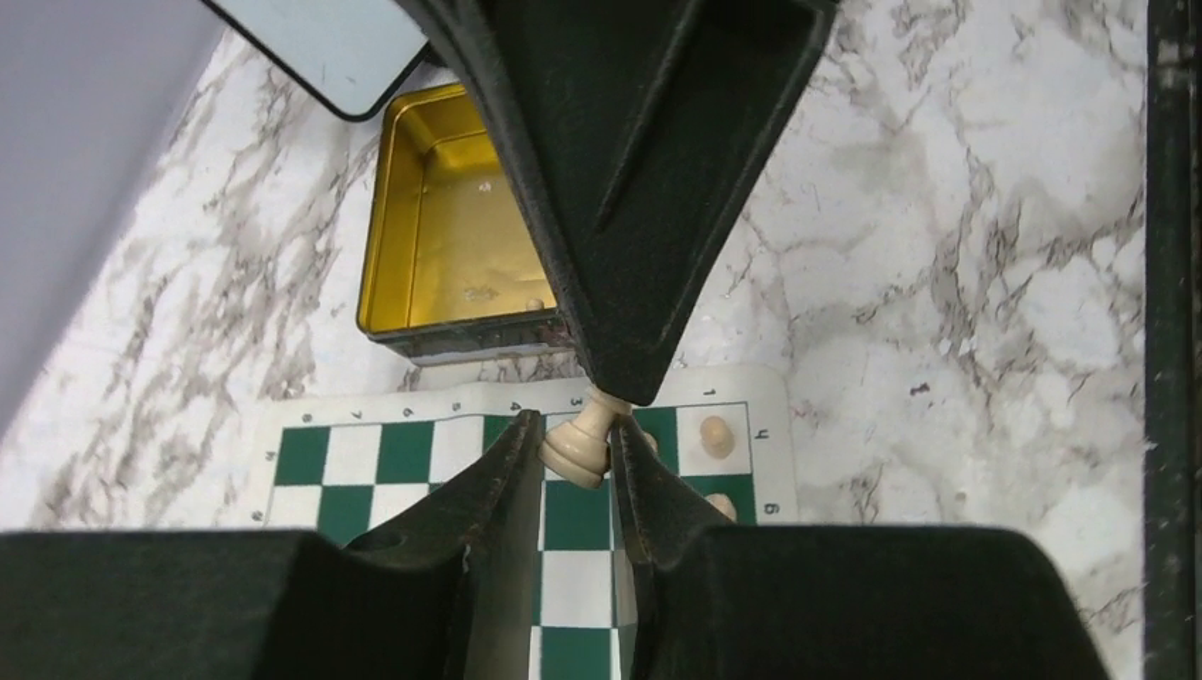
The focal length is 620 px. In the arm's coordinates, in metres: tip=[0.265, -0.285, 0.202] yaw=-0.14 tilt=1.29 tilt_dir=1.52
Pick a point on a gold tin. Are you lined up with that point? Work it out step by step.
Gold tin: pixel (457, 289)
Going straight down, the gripper lands at: (692, 522)
Offset right in the picture: about -0.140 m
Offset up in the picture: about 0.150 m
Picture right, in the arm's axes = (cos(yaw), sin(yaw)) = (cos(-0.14), sin(-0.14)) = (0.990, -0.140)
Picture up, in the arm's axes = (-sin(yaw), cos(yaw)) = (0.140, 0.990)
Move = offset right * picture right + offset up * picture up = -0.140 * (0.990, -0.140) + 0.150 * (0.140, 0.990) = (-0.118, 0.168) m
Target = tip + move = (0.265, -0.285) + (-0.118, 0.168) = (0.147, -0.117) m
Length of the move = sqrt((-0.118)^2 + 0.168^2) = 0.205 m
Lined up (within 0.02 m)? 0.205 >= 0.02, so no
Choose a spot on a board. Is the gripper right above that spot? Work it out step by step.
Board: pixel (352, 454)
Going straight down, the gripper lands at: (692, 522)
Offset right in the picture: about -0.206 m
Offset up in the picture: about 0.049 m
Picture right, in the arm's axes = (cos(yaw), sin(yaw)) = (cos(-0.14), sin(-0.14)) = (0.990, -0.140)
Picture up, in the arm's axes = (-sin(yaw), cos(yaw)) = (0.140, 0.990)
Move = offset right * picture right + offset up * picture up = -0.206 * (0.990, -0.140) + 0.049 * (0.140, 0.990) = (-0.197, 0.077) m
Target = tip + move = (0.265, -0.285) + (-0.197, 0.077) = (0.068, -0.208) m
Length of the move = sqrt((-0.197)^2 + 0.077^2) = 0.212 m
Lined up (within 0.02 m)? 0.212 >= 0.02, so no
